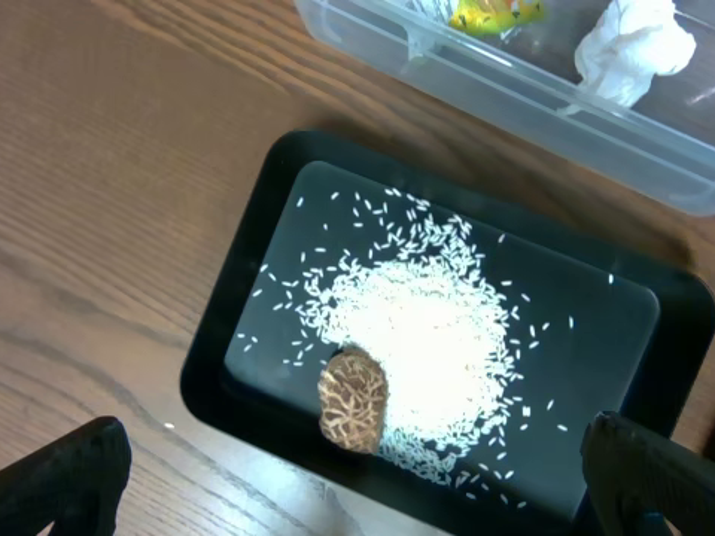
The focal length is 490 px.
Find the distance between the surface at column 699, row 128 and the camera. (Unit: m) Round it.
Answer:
0.30
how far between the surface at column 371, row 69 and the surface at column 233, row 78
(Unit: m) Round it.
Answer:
0.10
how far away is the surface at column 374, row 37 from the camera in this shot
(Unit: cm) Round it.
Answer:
27
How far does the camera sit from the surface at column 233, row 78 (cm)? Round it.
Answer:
33
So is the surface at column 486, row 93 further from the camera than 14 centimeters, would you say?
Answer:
yes
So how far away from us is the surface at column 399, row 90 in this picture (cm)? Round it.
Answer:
32
